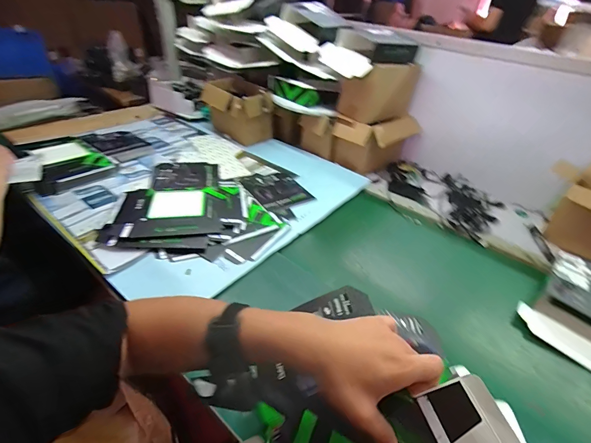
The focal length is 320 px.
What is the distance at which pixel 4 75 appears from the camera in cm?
135.3

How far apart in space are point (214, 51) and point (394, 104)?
2.543 feet

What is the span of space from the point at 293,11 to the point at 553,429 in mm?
1255

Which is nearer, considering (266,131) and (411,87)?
(411,87)

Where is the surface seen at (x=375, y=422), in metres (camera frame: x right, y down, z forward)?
(0.074, 0.185, 0.297)

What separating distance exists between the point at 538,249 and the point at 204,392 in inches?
33.66

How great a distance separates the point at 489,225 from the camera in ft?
2.91

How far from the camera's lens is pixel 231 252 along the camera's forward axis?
0.70 metres

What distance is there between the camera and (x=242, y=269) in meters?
0.68

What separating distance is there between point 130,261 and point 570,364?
2.762 feet

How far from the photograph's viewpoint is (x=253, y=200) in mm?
876

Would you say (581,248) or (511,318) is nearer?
(511,318)

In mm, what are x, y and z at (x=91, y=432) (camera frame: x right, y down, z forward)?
(-503, 521, 797)

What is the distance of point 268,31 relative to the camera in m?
1.11

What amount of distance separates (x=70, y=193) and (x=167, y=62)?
3.118ft

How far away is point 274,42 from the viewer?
112.1cm

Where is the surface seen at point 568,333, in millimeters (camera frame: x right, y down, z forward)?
(511, 209, 605)

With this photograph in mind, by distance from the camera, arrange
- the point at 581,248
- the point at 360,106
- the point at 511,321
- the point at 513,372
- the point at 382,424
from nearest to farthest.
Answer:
the point at 382,424
the point at 513,372
the point at 511,321
the point at 581,248
the point at 360,106

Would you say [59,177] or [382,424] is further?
[59,177]

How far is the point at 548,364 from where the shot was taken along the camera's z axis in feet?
1.88

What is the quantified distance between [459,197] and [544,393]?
0.61 metres

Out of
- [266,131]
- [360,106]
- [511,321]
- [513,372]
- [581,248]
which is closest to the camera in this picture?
[513,372]

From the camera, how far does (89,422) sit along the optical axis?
2.661ft
